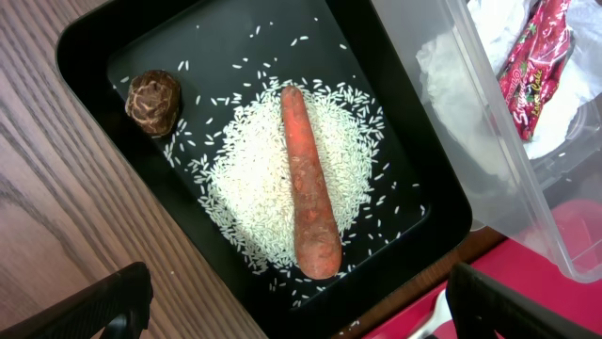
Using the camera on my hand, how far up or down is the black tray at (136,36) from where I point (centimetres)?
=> up by 6.4 centimeters
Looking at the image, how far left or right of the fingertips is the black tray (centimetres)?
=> left by 11.3 centimeters
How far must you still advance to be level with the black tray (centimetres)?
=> 15.6 centimeters
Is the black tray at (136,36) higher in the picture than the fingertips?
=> yes
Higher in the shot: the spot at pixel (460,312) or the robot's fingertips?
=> the robot's fingertips
